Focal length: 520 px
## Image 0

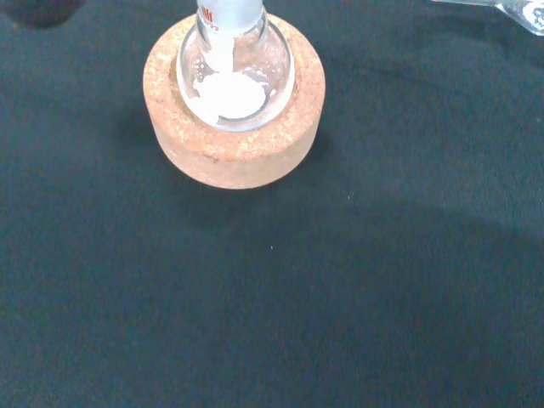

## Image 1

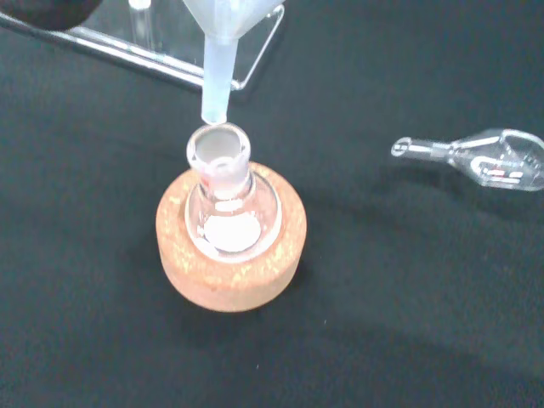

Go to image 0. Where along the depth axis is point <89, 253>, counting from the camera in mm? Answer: 222
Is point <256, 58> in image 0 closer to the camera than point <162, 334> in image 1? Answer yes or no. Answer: Yes.
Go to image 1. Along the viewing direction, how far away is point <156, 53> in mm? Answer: 370
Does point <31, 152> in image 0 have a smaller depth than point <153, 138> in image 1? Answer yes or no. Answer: Yes.
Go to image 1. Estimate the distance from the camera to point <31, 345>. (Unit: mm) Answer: 255
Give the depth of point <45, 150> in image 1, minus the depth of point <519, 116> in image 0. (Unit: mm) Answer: 51
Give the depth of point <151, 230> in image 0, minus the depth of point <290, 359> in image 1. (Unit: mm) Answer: -39
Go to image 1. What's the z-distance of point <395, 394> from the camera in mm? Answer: 263
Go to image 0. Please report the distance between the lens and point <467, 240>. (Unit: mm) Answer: 237
